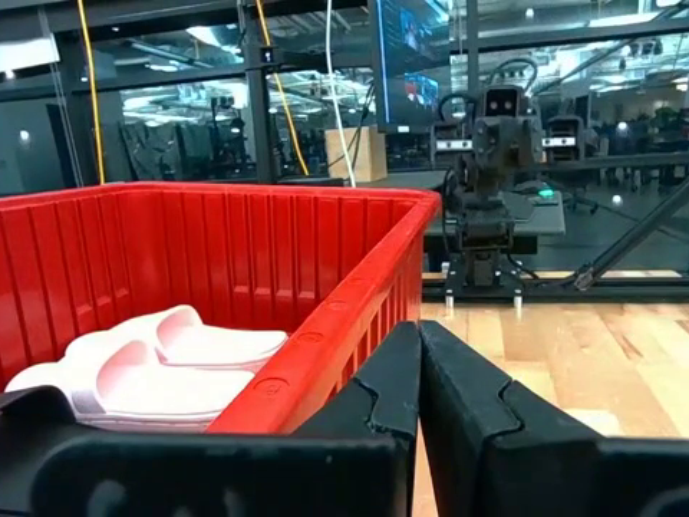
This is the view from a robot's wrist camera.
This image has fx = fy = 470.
How much farther away does the cardboard box at (x=352, y=152) sit than the surface at (x=2, y=438) in m?
=> 0.99 m
How far is it from the surface at (x=2, y=438) over to the cardboard box at (x=352, y=152) in m?
=> 1.13 m
From the camera, how far is the surface at (x=234, y=117) in m?
=> 4.15 m
